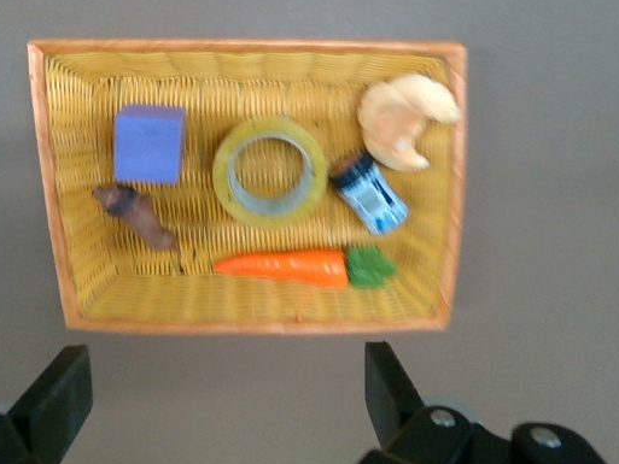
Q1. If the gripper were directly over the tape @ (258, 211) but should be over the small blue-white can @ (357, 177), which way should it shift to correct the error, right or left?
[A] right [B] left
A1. A

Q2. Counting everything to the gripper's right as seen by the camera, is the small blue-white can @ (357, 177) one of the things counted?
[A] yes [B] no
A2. A

